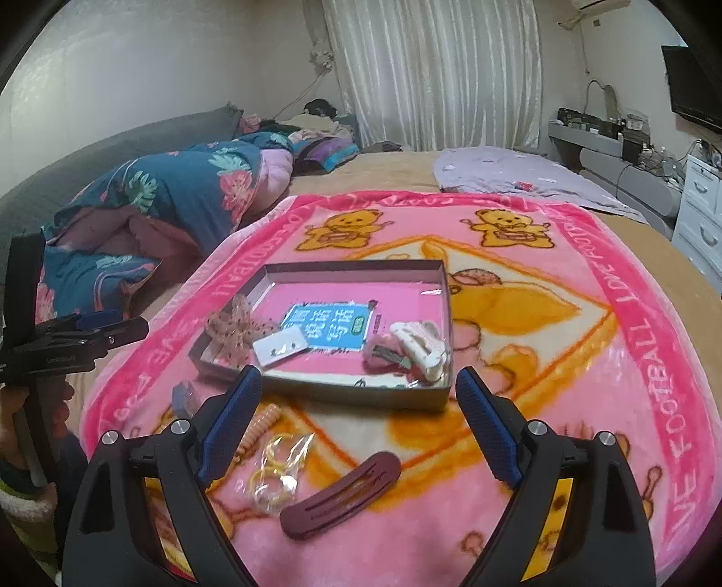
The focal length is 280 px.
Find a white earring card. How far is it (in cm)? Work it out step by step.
Pixel: (281, 347)
Opposite edges: (255, 356), (304, 335)
Size in pixels = sqrt((304 - 255)^2 + (356 - 335)^2) = 53 px
Real size: about 6.6 cm
Distance from the camera = focal length * real size / size in pixels = 280 * 6.6 / 53 = 34.9 cm
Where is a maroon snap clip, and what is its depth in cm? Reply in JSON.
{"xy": [341, 495], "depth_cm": 17.7}
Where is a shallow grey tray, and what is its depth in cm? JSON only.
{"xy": [316, 392], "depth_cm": 25.4}
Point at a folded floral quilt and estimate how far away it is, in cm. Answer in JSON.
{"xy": [181, 194], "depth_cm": 49.5}
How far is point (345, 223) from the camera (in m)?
0.65
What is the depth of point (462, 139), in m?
2.25
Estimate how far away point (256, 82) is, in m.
2.03
